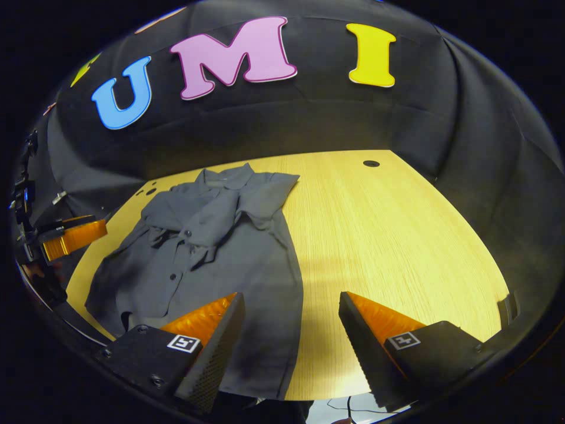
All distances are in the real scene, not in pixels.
Operator: Any idea how far the spot at [273, 106] is from the spot at [409, 320]? No need to be exact.
Robot: 0.64 m
Operator: Quick one: the spot at [271, 346] or the spot at [258, 309], which is farther out from the camera?
Robot: The spot at [258, 309]
Operator: Give the depth of the spot at [188, 130] relative to the camera. No need to be exact.
Robot: 0.56 m
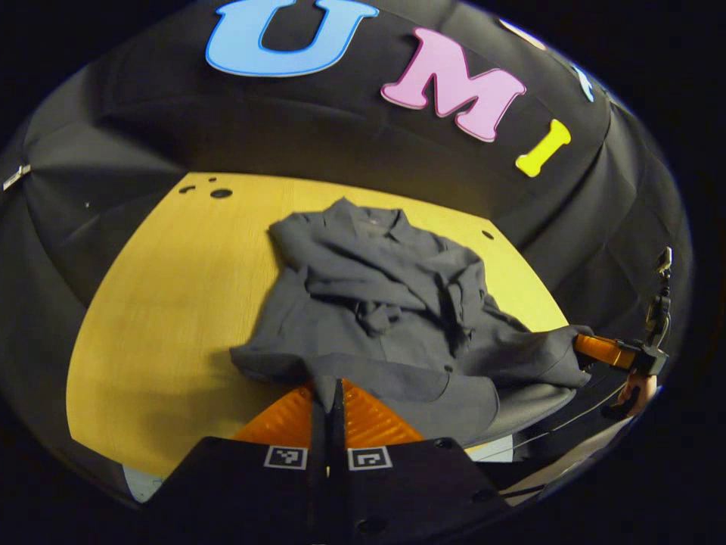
Operator: Any idea how far the spot at [349, 395] is from the spot at [506, 247]? No need to be exact.
Robot: 0.84 m
Operator: Quick one: the spot at [132, 333] or the spot at [349, 395], which is farther out from the camera?
Robot: The spot at [132, 333]
Operator: Give the depth of the spot at [248, 117] relative to the camera. No need to be exact.
Robot: 0.39 m
